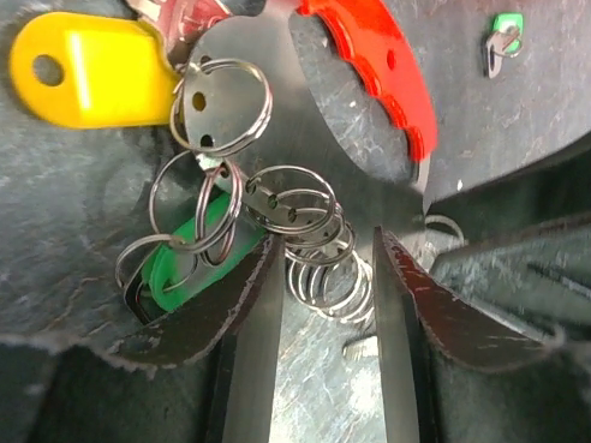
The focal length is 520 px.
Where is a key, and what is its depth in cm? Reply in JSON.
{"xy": [179, 10], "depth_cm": 11.5}
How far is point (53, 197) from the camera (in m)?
0.10
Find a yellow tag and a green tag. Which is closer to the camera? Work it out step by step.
Yellow tag: at (95, 78), depth: about 9.7 cm
Green tag: at (505, 21), depth: about 29.5 cm
Comparison: 9.7 < 29.5
Closer to the camera: yellow tag
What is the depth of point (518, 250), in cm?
17.9
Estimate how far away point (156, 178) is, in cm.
12.0
